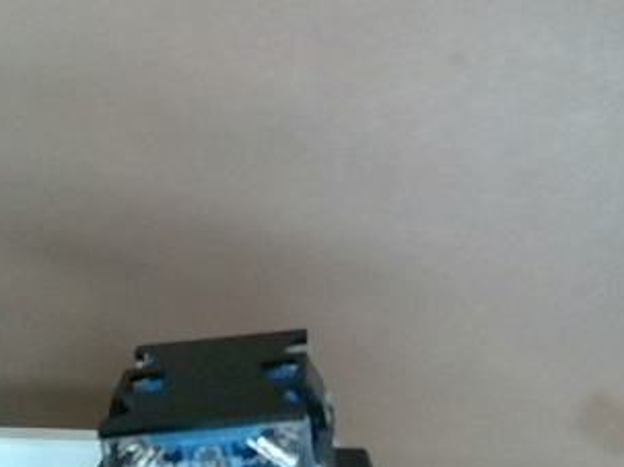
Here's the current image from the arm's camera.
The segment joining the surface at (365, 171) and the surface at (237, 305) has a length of 10 centimeters.
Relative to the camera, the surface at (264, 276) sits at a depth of 41 centimeters.
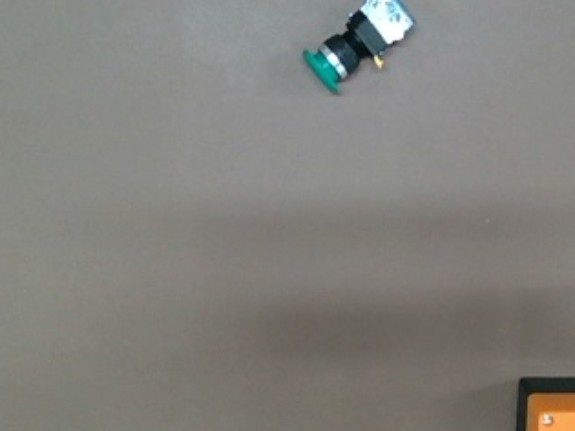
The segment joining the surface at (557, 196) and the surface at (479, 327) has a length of 12 centimeters.
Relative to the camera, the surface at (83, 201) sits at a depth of 56 centimeters.
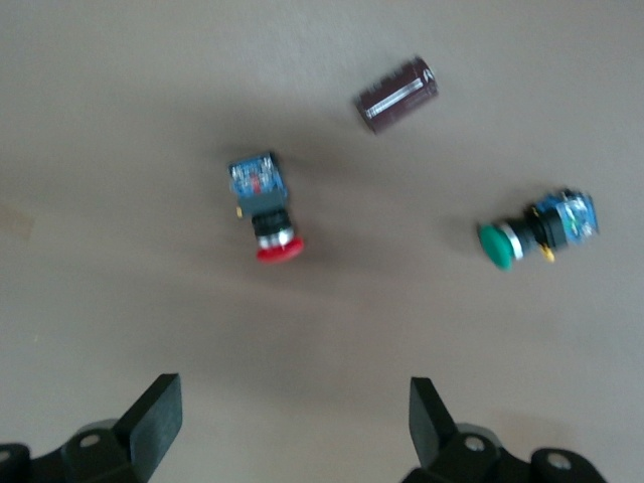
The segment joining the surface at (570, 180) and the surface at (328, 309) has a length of 22 centimeters.
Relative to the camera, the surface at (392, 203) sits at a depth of 31 centimeters.
